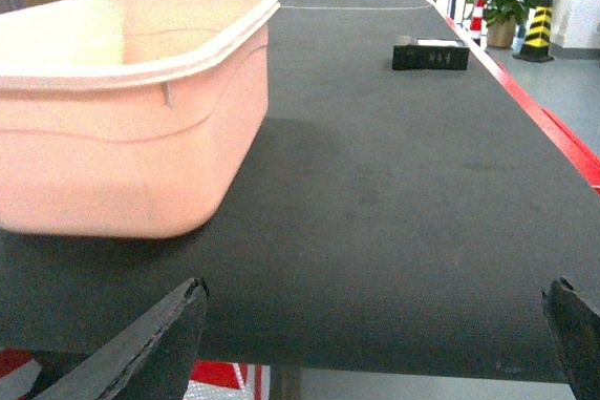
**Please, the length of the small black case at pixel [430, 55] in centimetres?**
14.3

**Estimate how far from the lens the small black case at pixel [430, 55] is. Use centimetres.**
78.3

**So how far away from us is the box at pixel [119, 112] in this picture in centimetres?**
25.2

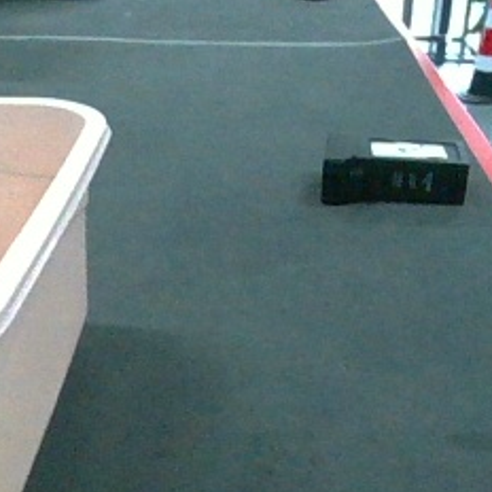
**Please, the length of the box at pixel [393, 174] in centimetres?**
14.2

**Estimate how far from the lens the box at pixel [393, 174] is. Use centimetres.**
81.4

